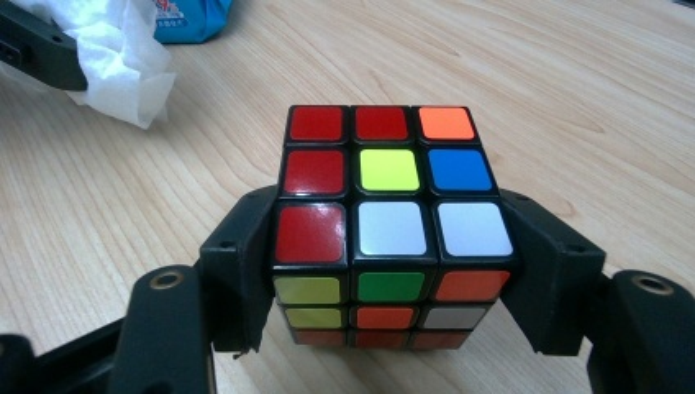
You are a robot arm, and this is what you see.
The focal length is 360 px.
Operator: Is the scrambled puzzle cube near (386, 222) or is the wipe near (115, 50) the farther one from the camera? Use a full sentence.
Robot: Between the scrambled puzzle cube near (386, 222) and the wipe near (115, 50), the more distant from the lens is the wipe.
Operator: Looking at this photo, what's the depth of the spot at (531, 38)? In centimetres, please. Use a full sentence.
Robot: The range from the camera to the spot at (531, 38) is 25.0 cm.
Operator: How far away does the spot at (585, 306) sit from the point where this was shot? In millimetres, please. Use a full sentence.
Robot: The estimated depth of the spot at (585, 306) from the camera is 64 mm.
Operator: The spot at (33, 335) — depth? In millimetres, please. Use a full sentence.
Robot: The depth of the spot at (33, 335) is 129 mm.
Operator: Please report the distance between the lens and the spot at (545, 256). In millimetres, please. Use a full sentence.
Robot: The distance from the camera to the spot at (545, 256) is 65 mm.
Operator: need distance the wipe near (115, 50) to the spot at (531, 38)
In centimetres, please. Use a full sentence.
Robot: Measured point to point, the wipe near (115, 50) and the spot at (531, 38) are 25.5 cm apart.
